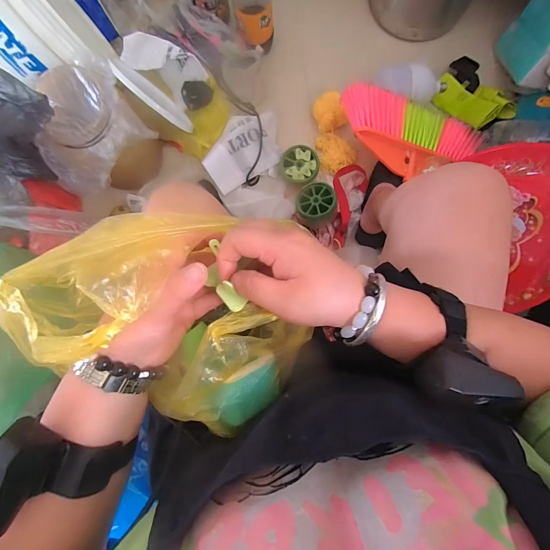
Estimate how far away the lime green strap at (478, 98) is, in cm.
81.7
